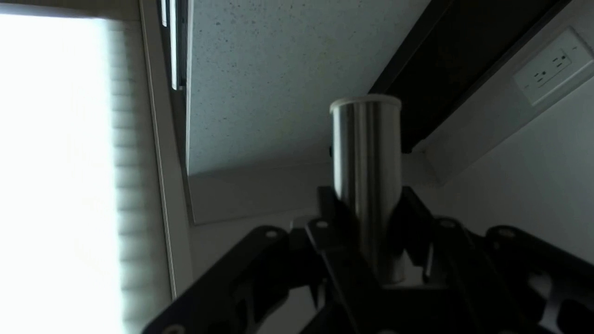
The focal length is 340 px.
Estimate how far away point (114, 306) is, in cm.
64.0
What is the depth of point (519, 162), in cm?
70.7
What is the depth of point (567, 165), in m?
0.627
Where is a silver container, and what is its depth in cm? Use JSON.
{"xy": [366, 149], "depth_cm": 14.0}
